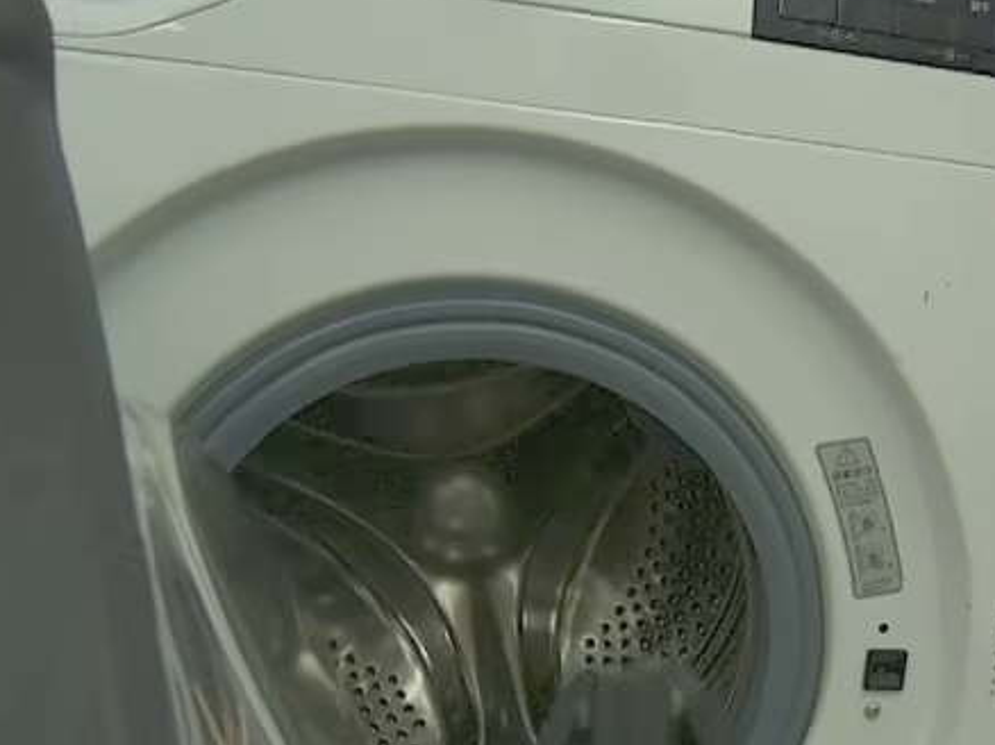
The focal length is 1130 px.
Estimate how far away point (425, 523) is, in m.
0.804
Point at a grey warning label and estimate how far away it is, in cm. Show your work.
Pixel: (850, 455)
Edge pixels: (842, 440), (882, 594)
Size in the image = √((882 - 842)² + (594 - 440)²) = 159 px
Real size ≈ 7.7 cm
Distance from the camera = focal length · real size / size in the image = 1130 · 7.7 / 159 = 54.7 cm
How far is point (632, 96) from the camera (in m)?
0.438
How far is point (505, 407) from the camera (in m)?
0.778
